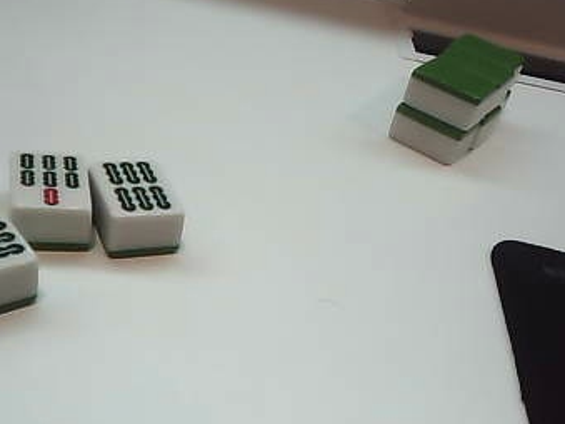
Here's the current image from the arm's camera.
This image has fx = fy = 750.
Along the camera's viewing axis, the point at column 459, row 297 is 357 mm out.
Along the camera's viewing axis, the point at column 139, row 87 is 465 mm out.
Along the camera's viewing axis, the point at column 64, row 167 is 336 mm out.
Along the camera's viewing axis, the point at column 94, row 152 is 393 mm out.
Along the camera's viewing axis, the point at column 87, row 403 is 255 mm out.
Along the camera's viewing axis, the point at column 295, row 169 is 426 mm out.
